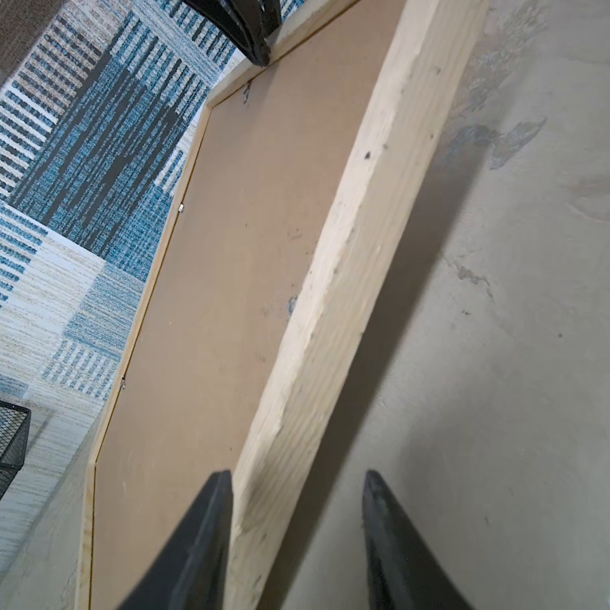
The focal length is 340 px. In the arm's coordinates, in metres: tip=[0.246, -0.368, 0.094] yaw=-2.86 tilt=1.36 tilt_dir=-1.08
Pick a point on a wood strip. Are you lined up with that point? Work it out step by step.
Wood strip: pixel (439, 28)
Going straight down, the gripper lands at: (433, 543)
Offset right in the picture ≈ 0.093 m
Offset up in the picture ≈ 0.090 m
Picture right, in the arm's axes = (cos(yaw), sin(yaw)) = (cos(-2.86), sin(-2.86)) = (-0.961, -0.278)
Picture up, in the arm's axes = (-sin(yaw), cos(yaw)) = (0.278, -0.961)
Move = offset right · picture right + offset up · picture up = 0.093 · (-0.961, -0.278) + 0.090 · (0.278, -0.961) = (-0.064, -0.112) m
Target = tip + move = (0.246, -0.368) + (-0.064, -0.112) = (0.182, -0.480) m
Length of the move = √((-0.064)² + (-0.112)²) = 0.129 m
Lined up (within 0.02 m)? 0.129 ≥ 0.02, so no
